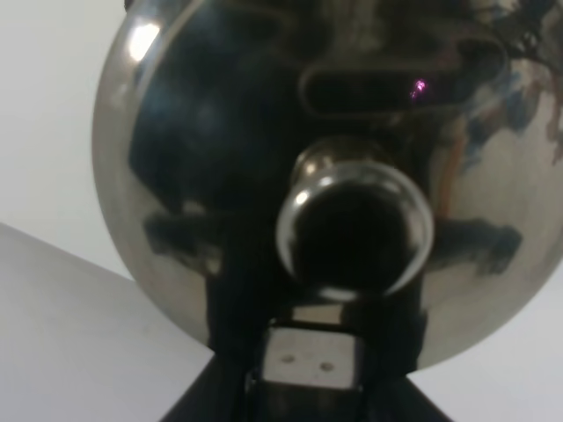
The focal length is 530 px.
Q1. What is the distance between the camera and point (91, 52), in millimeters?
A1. 249 mm

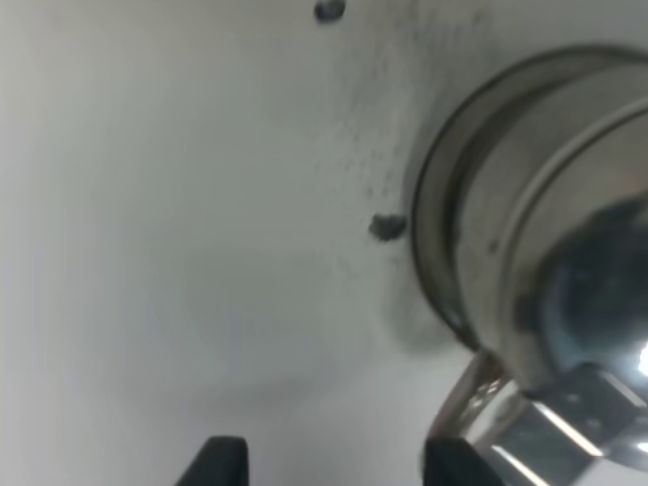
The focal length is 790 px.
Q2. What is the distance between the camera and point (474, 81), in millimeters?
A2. 226 mm

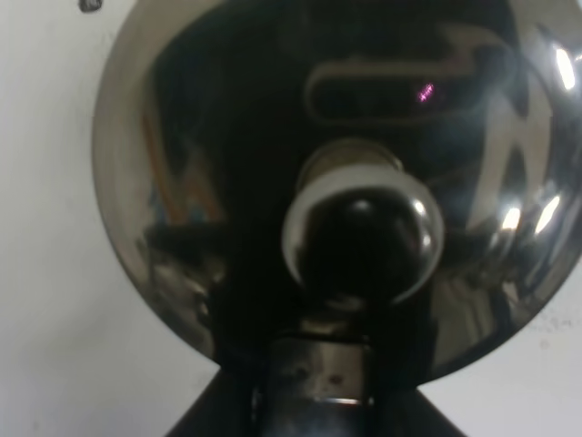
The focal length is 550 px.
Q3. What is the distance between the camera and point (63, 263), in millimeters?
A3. 211 mm

